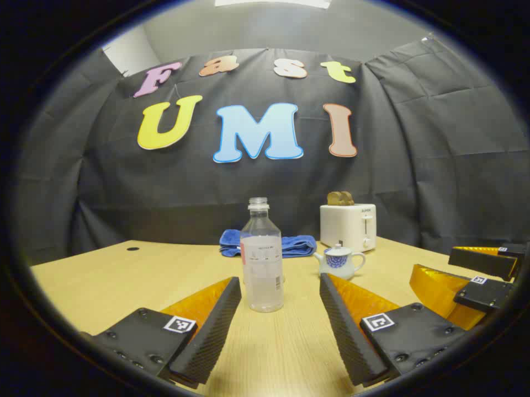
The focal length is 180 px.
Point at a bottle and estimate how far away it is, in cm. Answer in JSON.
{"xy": [261, 236], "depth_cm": 25.2}
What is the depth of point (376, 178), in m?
0.705
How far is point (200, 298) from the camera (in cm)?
9.7
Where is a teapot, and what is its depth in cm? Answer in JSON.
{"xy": [334, 261], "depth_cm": 34.1}
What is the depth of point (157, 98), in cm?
66.6
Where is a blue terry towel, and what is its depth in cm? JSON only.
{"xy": [300, 244], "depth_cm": 57.6}
